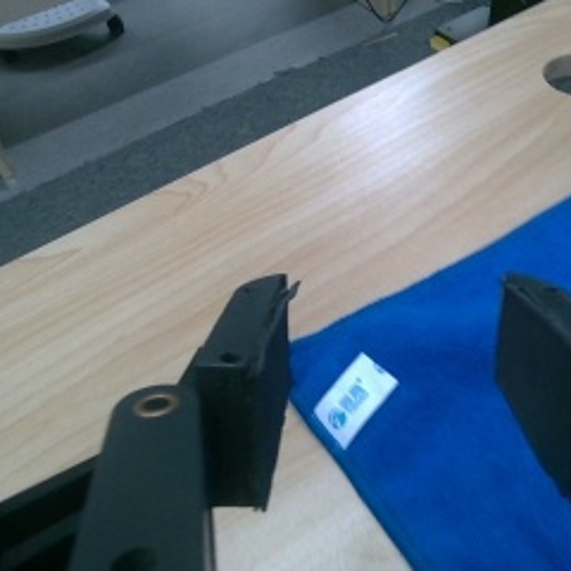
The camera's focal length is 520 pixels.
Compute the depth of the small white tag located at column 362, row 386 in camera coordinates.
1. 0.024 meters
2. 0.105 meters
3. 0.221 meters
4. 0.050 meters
3
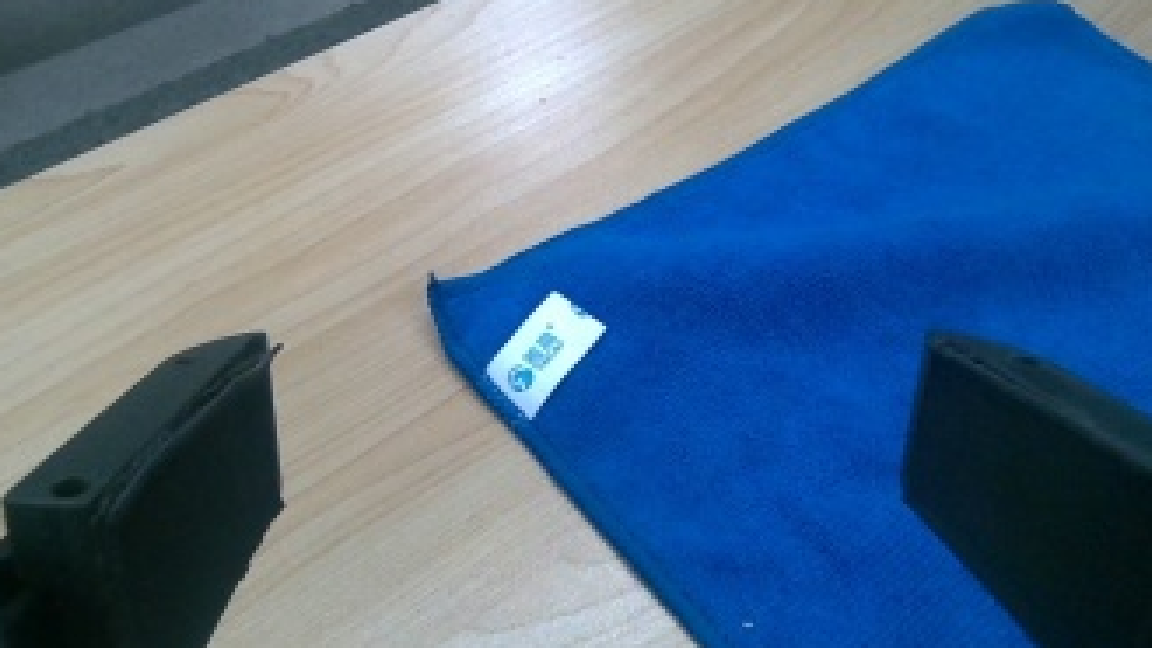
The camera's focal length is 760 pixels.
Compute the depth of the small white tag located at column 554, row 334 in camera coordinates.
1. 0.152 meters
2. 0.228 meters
2
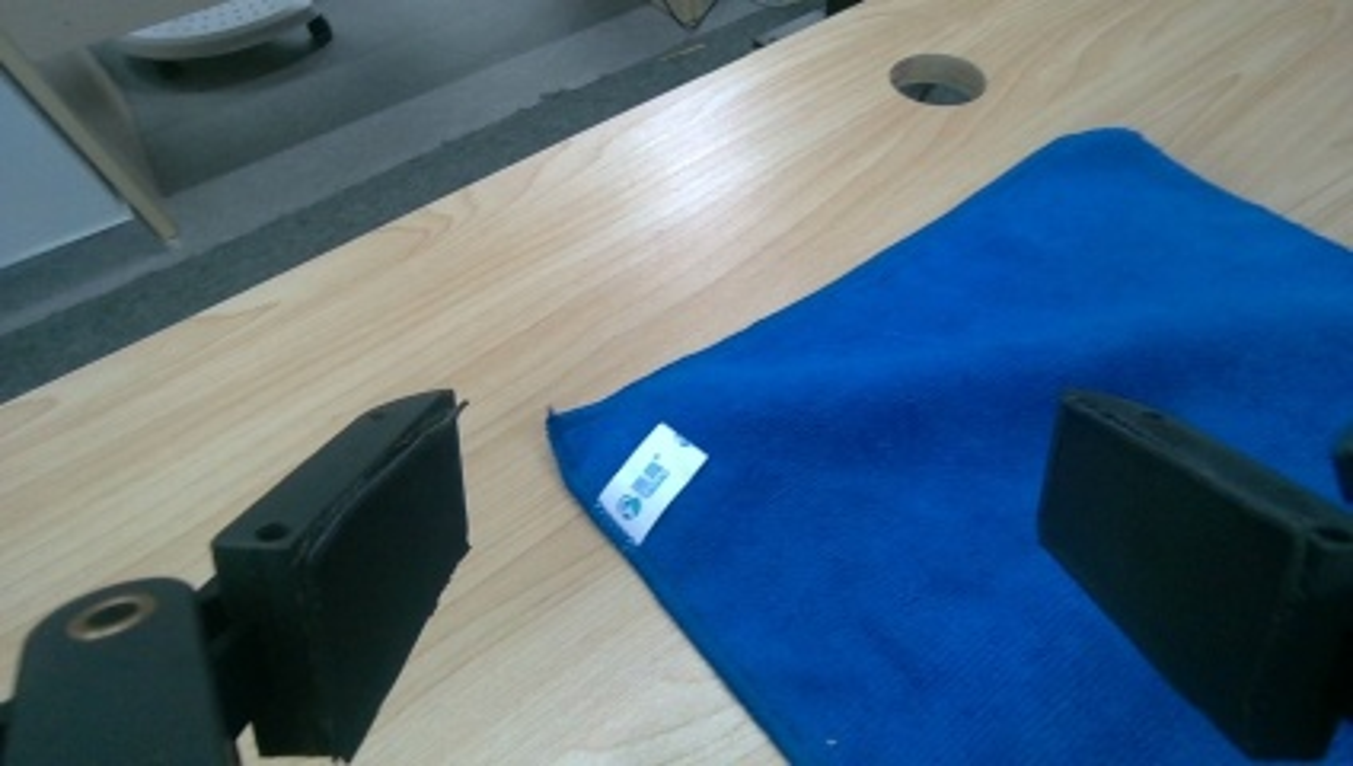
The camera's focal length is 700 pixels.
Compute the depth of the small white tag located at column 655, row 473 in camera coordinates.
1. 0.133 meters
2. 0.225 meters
2
